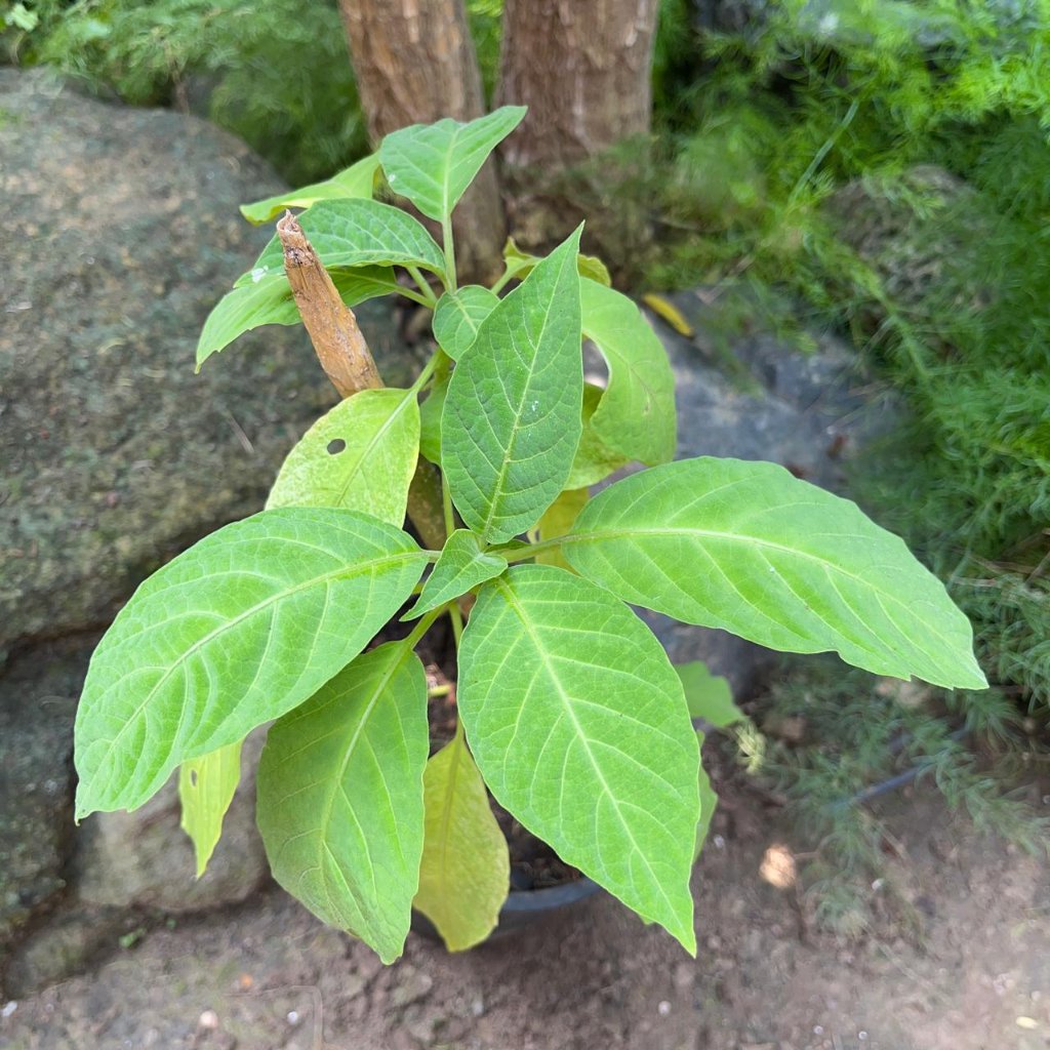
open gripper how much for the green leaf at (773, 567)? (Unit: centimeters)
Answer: ~7.7 cm.
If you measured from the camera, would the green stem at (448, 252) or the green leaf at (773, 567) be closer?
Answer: The green leaf.
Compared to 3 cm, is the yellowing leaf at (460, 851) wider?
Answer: Yes.
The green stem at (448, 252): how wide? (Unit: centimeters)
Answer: ~0.5 cm.
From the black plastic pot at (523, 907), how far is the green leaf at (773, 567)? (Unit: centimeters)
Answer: ~38.3 cm.
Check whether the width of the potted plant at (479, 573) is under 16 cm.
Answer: No.
